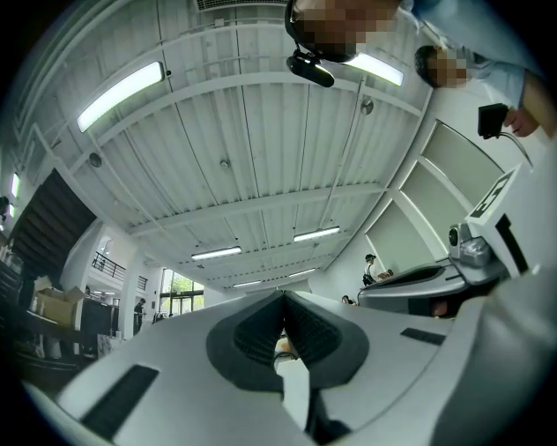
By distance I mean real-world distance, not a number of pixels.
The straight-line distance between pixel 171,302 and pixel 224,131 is 7.295 meters.
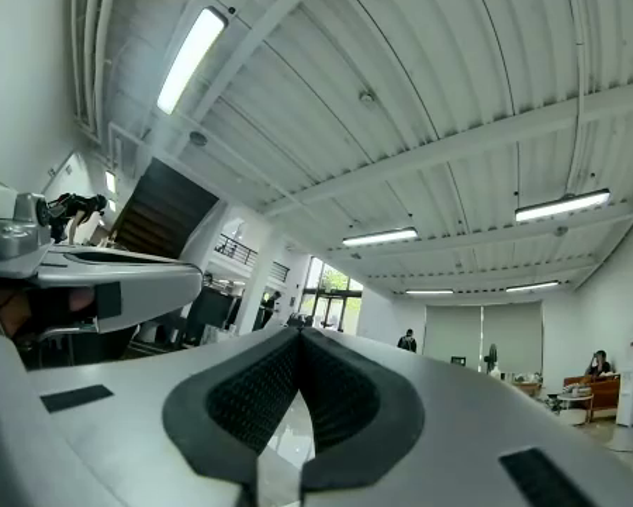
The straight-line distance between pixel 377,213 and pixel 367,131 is 1.460 meters.
